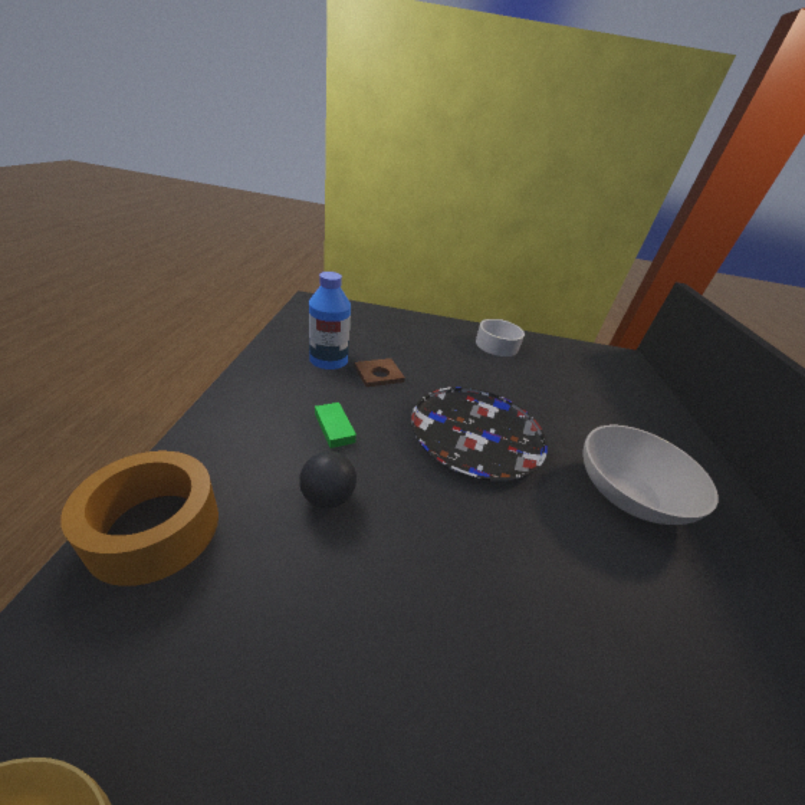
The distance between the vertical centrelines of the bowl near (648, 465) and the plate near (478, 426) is 197 mm.
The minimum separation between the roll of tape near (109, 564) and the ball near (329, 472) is 77 mm.
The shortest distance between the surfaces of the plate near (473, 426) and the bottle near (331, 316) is 145 mm.
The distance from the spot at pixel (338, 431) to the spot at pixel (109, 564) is 243 mm.
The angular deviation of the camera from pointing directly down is 53°.
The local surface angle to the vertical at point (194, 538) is 0°.
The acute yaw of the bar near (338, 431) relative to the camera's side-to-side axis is 64°.
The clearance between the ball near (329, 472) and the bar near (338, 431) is 46 mm.
